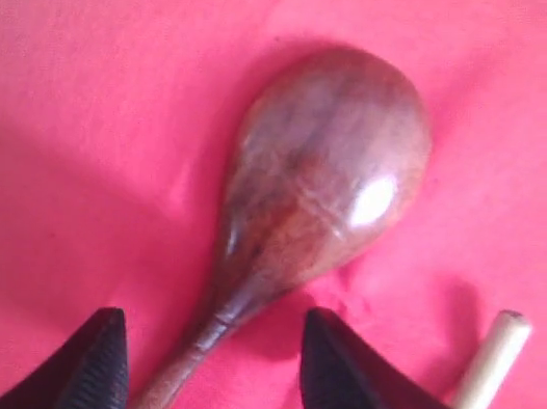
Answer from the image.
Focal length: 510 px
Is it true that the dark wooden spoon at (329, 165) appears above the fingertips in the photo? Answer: yes
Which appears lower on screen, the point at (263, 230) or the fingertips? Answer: the fingertips
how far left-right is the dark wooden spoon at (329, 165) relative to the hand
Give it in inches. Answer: right: 0.9
